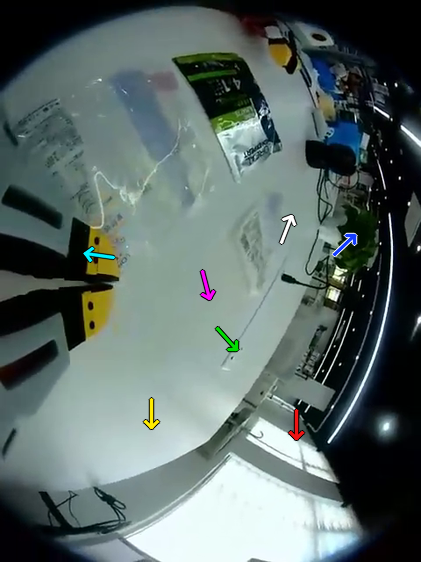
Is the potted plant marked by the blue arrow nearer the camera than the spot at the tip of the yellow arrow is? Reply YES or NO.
NO.
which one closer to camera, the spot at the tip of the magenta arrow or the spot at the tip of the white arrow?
The spot at the tip of the magenta arrow is closer.
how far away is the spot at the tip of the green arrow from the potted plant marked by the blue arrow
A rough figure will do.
Best guess: 71 centimeters.
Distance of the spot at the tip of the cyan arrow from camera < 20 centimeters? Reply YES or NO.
YES.
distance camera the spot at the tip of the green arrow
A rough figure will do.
Somewhere near 37 centimeters.
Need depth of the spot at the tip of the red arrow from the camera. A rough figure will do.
Somewhere near 266 centimeters.
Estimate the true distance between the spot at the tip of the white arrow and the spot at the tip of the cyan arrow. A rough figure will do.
They're about 40 centimeters apart.
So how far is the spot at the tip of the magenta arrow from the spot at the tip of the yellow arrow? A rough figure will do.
It comes to 25 centimeters.
